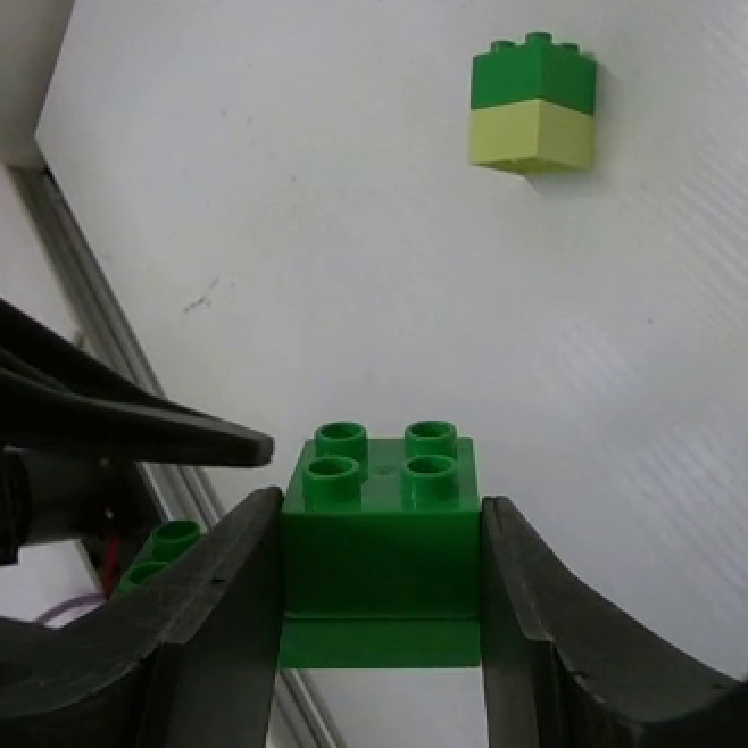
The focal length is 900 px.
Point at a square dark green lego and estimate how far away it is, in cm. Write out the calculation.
Pixel: (537, 67)
Edges: (474, 68), (597, 75)
Size in the image = sqrt((597 - 474)^2 + (75 - 68)^2) = 123 px
Real size ≈ 4.3 cm
Depth = focal length * real size / size in the image = 900 * 4.3 / 123 = 31.5 cm
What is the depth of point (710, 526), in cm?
29.1
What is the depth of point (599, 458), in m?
0.321
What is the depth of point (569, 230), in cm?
32.6
